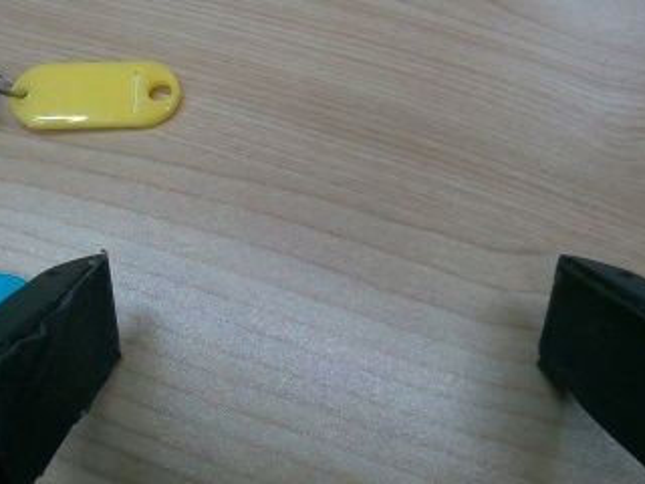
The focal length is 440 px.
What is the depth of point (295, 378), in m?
0.09
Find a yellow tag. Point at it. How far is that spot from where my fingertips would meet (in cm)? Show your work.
Where the fingertips would meet: at (324, 267), depth ≈ 11.2 cm
Yellow tag: at (83, 95), depth ≈ 12.4 cm
Ahead = object depth - fingertip depth = 12.4 - 11.2 = 1.2 cm
Right of the fingertips ≈ -6.8 cm
Down from the fingertips ≈ -4.8 cm
Straight-line distance = sqrt(ahead^2 + right^2 + down^2) = sqrt(1.2^2 + (-6.8)^2 + (-4.8)^2) = 8.4 cm
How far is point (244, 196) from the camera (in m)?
0.12
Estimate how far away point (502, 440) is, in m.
0.09
